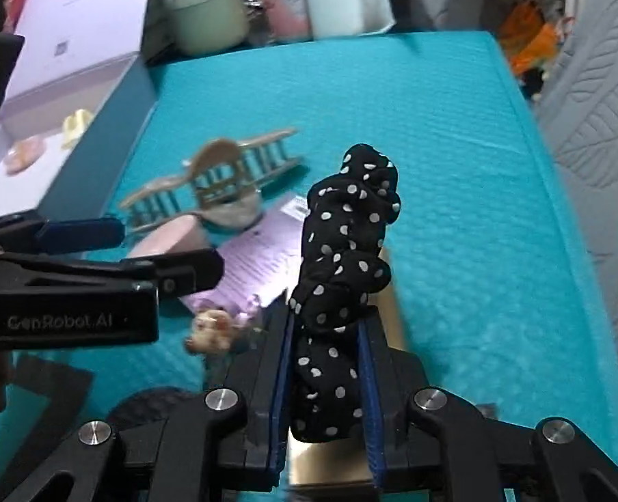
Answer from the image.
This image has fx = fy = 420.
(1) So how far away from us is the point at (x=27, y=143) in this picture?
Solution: Looks like 375 mm.
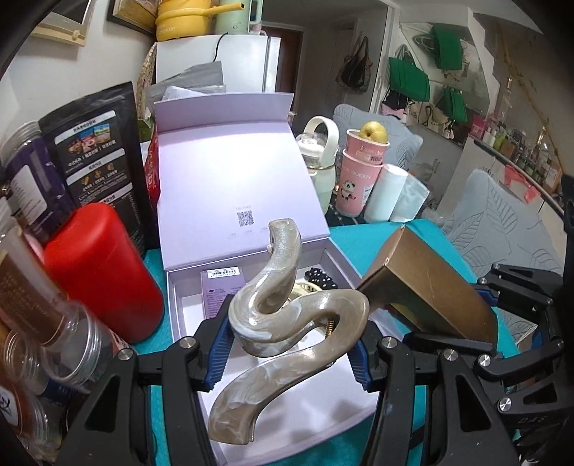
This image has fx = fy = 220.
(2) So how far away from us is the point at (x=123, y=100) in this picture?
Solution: Looks like 173 mm.
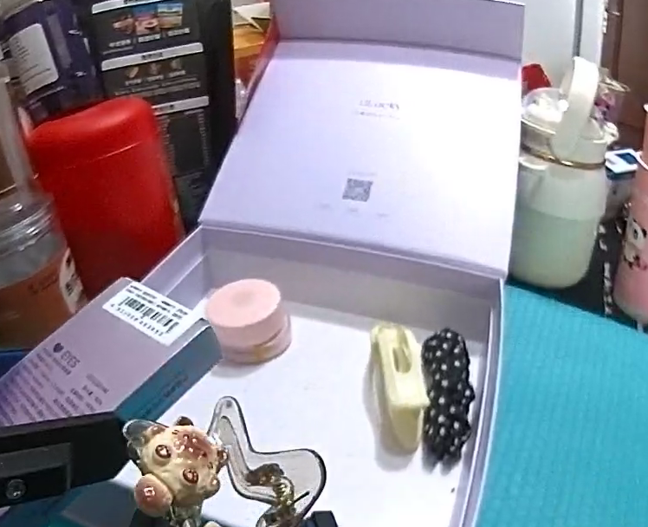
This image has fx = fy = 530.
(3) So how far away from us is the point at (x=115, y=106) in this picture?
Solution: Looks like 362 mm.
